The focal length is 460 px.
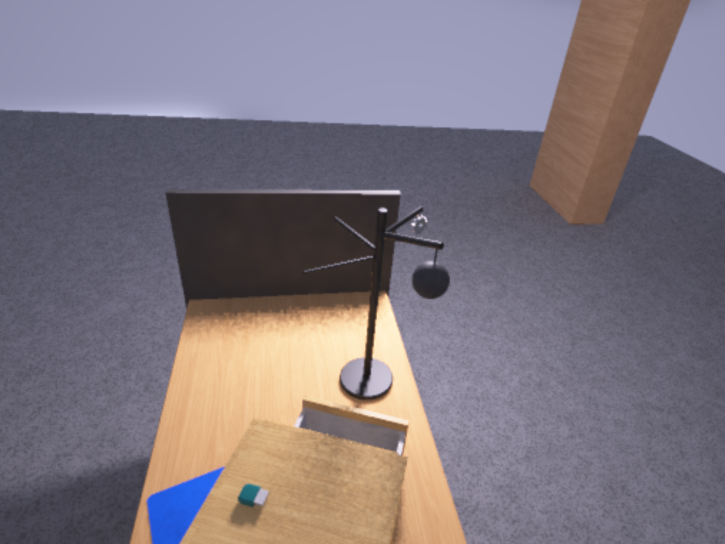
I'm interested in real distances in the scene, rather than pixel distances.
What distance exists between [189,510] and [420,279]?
0.559 metres

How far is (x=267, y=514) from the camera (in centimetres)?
58.4

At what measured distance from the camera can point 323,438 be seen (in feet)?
2.211

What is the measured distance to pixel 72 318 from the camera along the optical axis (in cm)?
215.1

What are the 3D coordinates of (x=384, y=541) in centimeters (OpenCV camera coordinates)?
(2.8, 32.2, 56.0)

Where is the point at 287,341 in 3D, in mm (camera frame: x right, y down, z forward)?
(-185, 174, 1186)

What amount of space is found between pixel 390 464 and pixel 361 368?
46.2 cm

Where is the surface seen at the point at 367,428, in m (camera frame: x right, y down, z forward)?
(0.011, 0.293, 0.874)

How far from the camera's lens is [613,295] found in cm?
253.9

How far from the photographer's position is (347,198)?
1.191m

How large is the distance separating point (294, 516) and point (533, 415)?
4.863 feet

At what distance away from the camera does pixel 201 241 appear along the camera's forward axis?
47.30 inches

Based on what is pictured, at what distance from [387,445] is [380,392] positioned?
169mm

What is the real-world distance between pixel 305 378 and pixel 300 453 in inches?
17.18

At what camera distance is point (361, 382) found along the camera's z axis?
1067mm

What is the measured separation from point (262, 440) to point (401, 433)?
0.294 m

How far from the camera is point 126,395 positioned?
1819 mm

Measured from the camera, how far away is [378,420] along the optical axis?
865 millimetres
